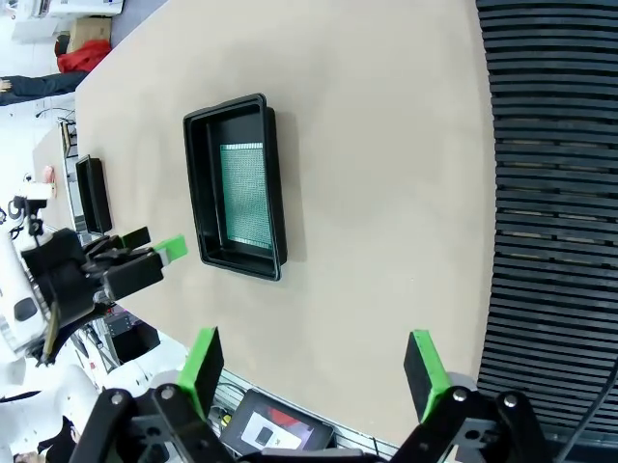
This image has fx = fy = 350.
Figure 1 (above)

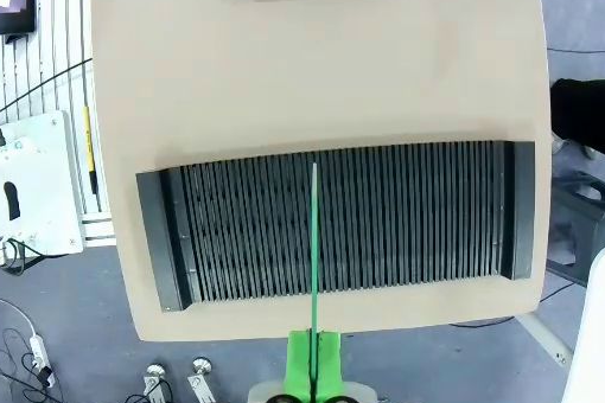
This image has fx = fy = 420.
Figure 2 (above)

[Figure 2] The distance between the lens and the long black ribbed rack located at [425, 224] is 51.1 cm.
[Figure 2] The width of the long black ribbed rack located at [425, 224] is 17.5 cm.
